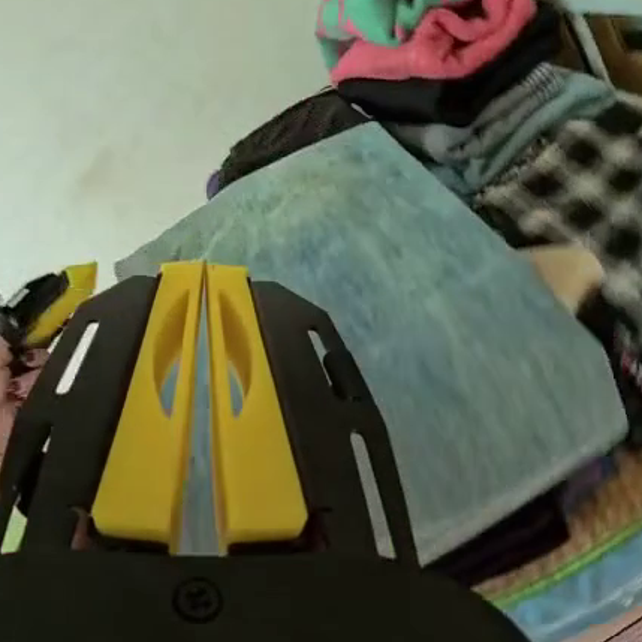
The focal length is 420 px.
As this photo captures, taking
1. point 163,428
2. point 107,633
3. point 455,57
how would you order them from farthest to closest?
point 455,57
point 163,428
point 107,633

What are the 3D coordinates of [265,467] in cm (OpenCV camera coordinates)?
(-0.9, 2.6, 7.1)

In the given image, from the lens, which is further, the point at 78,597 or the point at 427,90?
the point at 427,90

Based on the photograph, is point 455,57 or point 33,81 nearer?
point 455,57

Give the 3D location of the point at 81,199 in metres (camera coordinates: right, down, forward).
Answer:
(-0.715, -0.367, 1.087)

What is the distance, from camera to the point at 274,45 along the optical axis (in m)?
1.01

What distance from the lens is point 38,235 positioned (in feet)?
3.62

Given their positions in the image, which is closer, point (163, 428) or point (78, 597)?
point (78, 597)

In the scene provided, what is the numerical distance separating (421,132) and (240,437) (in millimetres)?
746

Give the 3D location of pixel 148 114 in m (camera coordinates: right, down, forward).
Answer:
(-0.463, -0.585, 1.016)

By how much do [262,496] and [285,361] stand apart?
1.17 inches

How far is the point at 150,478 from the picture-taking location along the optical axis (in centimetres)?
6.4

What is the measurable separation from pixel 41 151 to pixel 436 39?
3.568 ft

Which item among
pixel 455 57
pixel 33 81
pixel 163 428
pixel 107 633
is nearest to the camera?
pixel 107 633

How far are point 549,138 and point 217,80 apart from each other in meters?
0.86

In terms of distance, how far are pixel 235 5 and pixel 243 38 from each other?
3.78 inches

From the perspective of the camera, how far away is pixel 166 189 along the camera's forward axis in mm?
1146

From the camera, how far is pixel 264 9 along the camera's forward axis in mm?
947

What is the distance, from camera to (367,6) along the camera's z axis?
0.56 m

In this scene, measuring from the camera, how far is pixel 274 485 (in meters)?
0.07

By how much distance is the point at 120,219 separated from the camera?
3.797 feet

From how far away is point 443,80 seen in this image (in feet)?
1.97

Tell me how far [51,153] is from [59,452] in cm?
128.1
